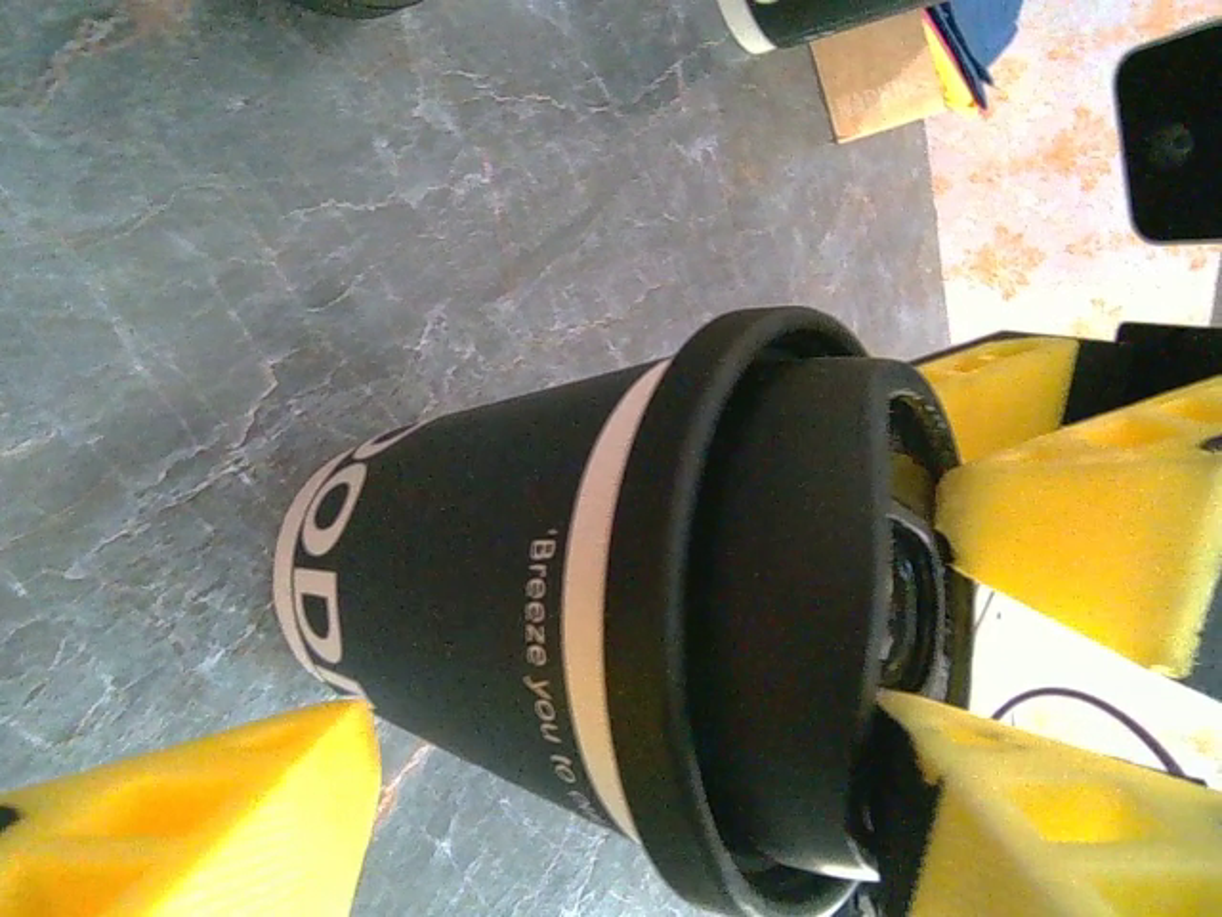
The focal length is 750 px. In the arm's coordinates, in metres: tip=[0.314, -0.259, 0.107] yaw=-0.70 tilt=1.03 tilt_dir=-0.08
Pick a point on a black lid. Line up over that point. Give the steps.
Black lid: pixel (764, 612)
Where the gripper would land: (611, 738)
Error right in the picture: about -0.001 m
Error up in the picture: about 0.016 m
Picture right, in the arm's axes = (cos(yaw), sin(yaw)) = (cos(-0.70), sin(-0.70)) = (0.765, -0.644)
Picture up, in the arm's axes = (-sin(yaw), cos(yaw)) = (0.644, 0.765)
Move = error right * picture right + error up * picture up = -0.001 * (0.765, -0.644) + 0.016 * (0.644, 0.765) = (0.010, 0.013) m
Target = tip + move = (0.314, -0.259) + (0.010, 0.013) = (0.324, -0.246) m
Length of the move = sqrt(0.010^2 + 0.013^2) = 0.016 m
Lined up before moving (within 0.02 m)? 0.016 < 0.02, so yes
